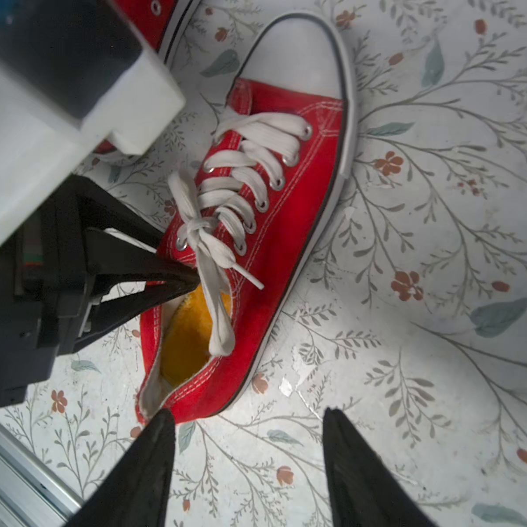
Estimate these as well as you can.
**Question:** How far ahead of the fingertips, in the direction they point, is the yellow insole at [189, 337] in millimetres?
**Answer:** 86 millimeters.

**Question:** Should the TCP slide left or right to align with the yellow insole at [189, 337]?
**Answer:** Left.

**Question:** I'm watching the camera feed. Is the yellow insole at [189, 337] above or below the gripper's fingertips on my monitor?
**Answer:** Above.

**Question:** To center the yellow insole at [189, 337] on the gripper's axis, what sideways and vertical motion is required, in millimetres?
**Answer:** Left 41 millimeters, then down 39 millimeters.

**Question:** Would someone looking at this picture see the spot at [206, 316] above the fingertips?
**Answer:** Yes.

